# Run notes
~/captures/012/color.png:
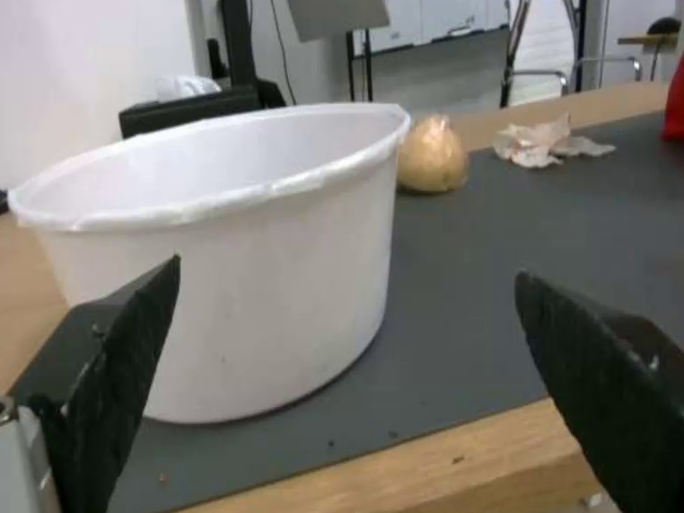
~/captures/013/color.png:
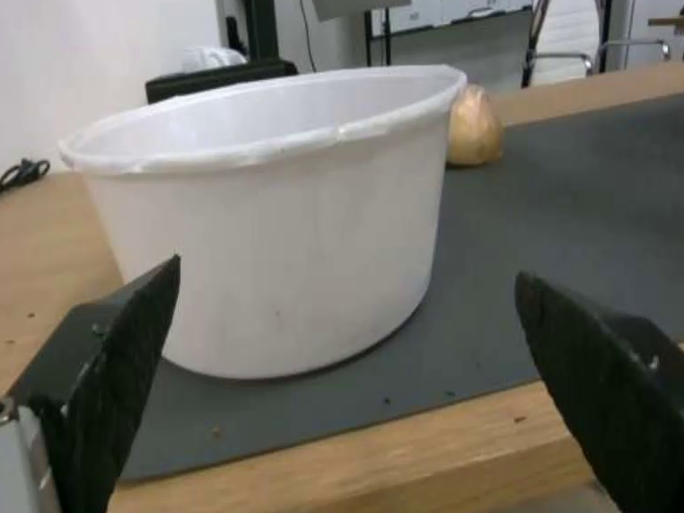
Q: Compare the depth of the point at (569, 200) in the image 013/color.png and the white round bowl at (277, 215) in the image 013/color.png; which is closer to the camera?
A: white round bowl at (277, 215) in the image 013/color.png
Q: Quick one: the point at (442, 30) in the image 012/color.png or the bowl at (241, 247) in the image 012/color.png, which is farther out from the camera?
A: point at (442, 30) in the image 012/color.png
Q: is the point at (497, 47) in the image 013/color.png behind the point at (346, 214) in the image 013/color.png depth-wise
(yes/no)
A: yes
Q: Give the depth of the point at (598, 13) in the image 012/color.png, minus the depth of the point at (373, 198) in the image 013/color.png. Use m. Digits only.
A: 3.12
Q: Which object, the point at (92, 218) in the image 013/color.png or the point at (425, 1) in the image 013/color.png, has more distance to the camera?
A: point at (425, 1) in the image 013/color.png
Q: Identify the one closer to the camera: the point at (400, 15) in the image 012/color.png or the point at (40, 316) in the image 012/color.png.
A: point at (40, 316) in the image 012/color.png
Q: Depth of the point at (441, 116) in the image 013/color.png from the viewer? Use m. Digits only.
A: 0.20
